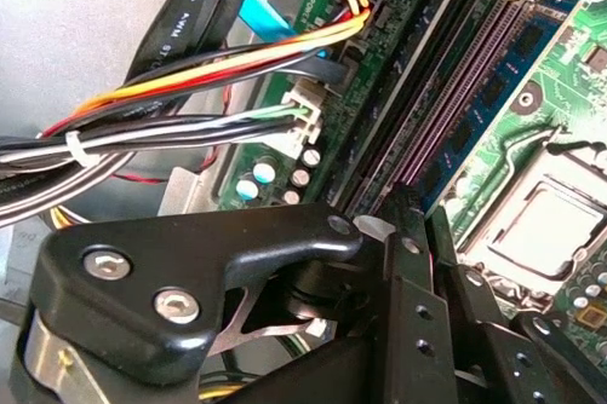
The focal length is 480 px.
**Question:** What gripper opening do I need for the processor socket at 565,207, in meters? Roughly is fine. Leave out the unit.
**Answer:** 0.05

